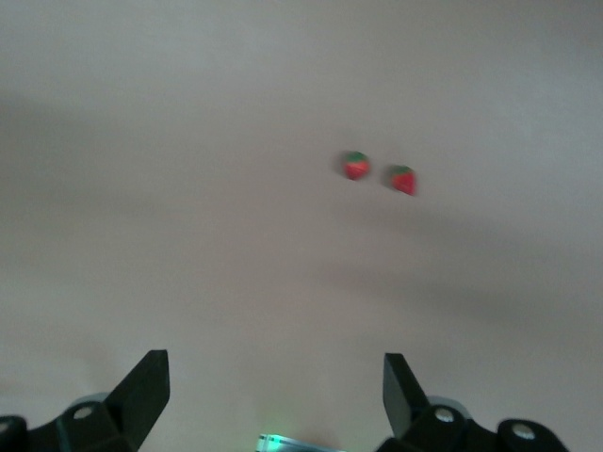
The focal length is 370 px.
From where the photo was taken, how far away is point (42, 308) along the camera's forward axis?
600 mm

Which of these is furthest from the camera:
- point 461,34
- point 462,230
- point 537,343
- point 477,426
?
point 537,343

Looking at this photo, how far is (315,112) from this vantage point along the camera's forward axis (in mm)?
479

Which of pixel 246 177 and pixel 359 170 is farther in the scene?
pixel 246 177

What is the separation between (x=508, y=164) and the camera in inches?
19.09

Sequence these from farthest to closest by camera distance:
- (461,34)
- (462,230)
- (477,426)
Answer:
(462,230) → (461,34) → (477,426)

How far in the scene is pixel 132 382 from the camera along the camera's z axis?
4.80 inches

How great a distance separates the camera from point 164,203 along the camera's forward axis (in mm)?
530

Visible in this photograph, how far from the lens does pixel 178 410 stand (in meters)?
0.655

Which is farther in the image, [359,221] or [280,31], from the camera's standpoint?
[359,221]

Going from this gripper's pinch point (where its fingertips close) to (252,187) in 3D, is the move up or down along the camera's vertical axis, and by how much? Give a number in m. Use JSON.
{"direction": "up", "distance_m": 0.116}

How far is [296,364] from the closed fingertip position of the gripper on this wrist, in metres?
0.475

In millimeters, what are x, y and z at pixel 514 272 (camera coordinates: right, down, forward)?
(311, 67, 533)

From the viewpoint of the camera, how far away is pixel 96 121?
49.7 cm

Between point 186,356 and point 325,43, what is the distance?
528mm

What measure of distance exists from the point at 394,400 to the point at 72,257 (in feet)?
1.929

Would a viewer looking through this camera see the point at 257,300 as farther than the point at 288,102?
Yes

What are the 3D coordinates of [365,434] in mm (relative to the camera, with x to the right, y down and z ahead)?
(110, 371, 648)

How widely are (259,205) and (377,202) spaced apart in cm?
16.7

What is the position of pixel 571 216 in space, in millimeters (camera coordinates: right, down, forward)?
(371, -16, 501)

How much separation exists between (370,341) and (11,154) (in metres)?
0.604

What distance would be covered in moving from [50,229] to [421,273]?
1.861 ft

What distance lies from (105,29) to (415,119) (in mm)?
414

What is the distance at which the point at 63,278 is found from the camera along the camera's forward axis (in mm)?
579

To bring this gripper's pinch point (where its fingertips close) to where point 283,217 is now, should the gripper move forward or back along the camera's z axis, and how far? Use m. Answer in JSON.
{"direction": "forward", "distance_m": 0.364}

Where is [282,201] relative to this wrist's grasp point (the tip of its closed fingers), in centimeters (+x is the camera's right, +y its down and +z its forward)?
(-2.0, -9.7, 35.7)

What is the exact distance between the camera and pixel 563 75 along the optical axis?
446mm
